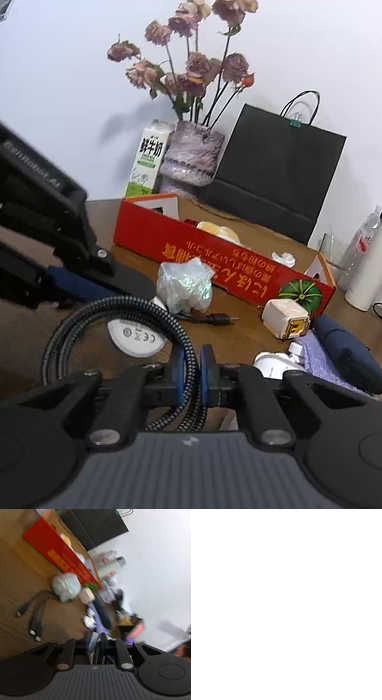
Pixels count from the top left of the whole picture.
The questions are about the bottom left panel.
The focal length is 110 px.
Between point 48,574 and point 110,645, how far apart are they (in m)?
0.219

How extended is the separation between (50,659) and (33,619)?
3.85 inches

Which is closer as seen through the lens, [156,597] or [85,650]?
[85,650]

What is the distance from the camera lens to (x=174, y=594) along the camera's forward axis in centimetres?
114.5

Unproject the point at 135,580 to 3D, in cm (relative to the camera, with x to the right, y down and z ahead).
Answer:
(35.4, -21.6, 90.6)

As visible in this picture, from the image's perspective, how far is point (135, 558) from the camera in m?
0.738

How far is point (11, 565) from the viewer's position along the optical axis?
139mm

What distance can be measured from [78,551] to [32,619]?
42.8 cm

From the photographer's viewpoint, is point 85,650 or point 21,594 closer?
point 85,650

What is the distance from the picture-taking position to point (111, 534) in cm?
48.0

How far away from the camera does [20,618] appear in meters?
0.126

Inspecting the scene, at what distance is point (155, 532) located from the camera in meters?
0.568

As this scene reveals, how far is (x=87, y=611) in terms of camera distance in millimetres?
356

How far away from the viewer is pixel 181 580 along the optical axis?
97.5 cm

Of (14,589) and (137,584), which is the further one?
(137,584)

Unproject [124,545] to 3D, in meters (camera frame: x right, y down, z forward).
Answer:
(0.194, -0.400, 0.648)

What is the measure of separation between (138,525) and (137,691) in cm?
78.5
